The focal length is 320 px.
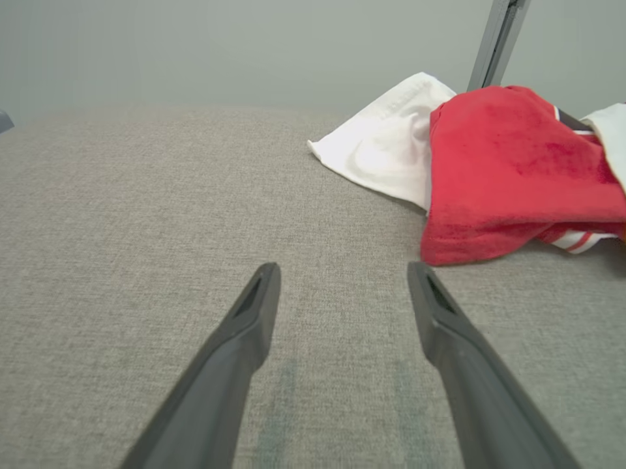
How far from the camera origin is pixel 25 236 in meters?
0.20

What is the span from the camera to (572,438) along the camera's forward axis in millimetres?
111

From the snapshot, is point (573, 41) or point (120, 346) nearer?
point (120, 346)

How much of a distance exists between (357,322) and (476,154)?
0.13m

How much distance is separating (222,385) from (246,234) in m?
0.13

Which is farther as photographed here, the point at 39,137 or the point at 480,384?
the point at 39,137

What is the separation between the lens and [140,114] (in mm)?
349

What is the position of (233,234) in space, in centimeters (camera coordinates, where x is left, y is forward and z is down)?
(4.7, 19.7, 0.0)

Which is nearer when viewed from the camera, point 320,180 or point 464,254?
point 464,254

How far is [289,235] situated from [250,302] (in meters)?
0.11

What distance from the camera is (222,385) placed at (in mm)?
69

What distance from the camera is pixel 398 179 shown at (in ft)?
0.76

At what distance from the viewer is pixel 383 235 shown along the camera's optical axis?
0.20 metres

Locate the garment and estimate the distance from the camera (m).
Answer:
(508, 176), 0.182 m

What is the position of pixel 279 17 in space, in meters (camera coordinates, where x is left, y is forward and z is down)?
(0.056, 0.564, -0.371)

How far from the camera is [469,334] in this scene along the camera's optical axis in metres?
0.07

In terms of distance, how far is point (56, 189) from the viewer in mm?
238

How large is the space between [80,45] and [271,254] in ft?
2.22
